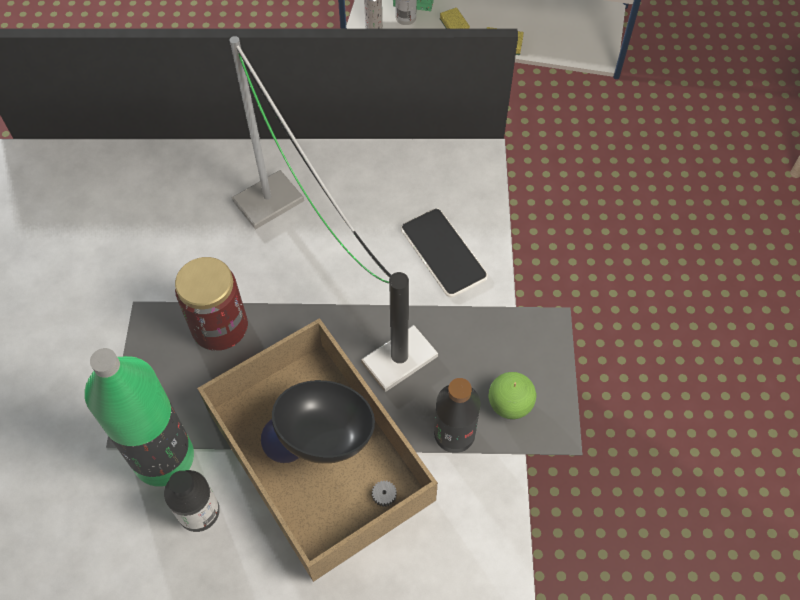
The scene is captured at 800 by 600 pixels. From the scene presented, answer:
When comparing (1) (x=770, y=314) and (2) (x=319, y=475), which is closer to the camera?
(2) (x=319, y=475)

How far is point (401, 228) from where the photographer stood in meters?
1.541

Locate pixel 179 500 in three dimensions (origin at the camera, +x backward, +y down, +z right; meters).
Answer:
(-1.217, 0.258, -0.283)

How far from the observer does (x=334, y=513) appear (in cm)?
130.7

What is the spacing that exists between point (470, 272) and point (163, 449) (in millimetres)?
549

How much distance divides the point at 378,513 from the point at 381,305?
13.07 inches

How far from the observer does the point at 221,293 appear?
4.349 ft

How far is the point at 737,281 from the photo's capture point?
8.043 ft

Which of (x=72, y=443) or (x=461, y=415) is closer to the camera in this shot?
(x=461, y=415)

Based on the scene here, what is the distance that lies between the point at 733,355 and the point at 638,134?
718 mm

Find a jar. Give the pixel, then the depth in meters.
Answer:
(211, 303), 1.320 meters

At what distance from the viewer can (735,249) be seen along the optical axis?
2.501 metres

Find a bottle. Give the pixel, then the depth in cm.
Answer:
(191, 500), 122.0 cm

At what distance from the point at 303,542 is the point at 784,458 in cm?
138.2

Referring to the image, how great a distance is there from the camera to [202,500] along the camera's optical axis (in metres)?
1.231

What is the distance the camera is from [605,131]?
2.703 meters

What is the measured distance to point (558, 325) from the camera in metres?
1.456

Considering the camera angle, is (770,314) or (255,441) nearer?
(255,441)

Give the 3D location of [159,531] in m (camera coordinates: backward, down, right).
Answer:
(-1.301, 0.318, -0.330)
